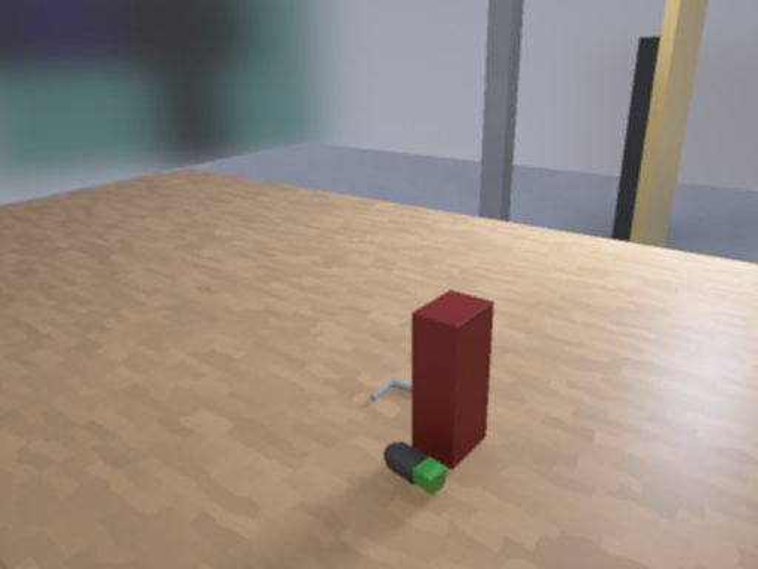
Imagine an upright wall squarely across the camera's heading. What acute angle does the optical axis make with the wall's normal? 23 deg
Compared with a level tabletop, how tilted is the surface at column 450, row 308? 0 deg
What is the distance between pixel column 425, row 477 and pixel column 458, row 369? 7cm
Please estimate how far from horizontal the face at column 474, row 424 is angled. 90 deg
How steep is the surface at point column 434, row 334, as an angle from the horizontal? 90 deg
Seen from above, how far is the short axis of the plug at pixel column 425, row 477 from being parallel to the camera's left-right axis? 43 deg
